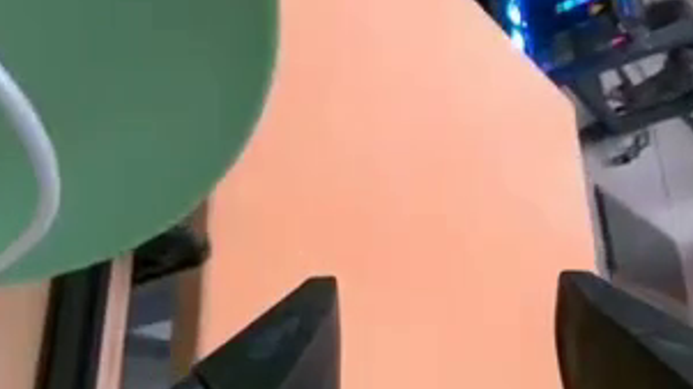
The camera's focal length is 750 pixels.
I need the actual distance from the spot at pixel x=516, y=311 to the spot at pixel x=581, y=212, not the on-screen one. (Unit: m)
0.329
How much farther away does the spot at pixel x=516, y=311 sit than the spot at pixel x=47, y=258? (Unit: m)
0.527
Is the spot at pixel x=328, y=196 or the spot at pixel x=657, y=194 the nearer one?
spot at pixel x=328, y=196
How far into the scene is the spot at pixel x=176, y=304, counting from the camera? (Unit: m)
0.420
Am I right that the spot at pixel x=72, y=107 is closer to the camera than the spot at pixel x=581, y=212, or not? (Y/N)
Y.
